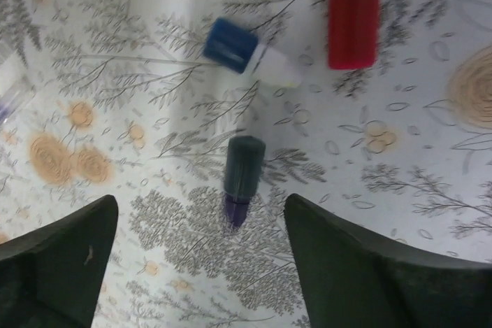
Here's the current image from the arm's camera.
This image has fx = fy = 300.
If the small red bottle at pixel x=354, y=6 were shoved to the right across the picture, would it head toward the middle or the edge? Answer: The edge
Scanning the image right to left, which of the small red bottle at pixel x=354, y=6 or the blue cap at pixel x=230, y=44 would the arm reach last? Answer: The blue cap
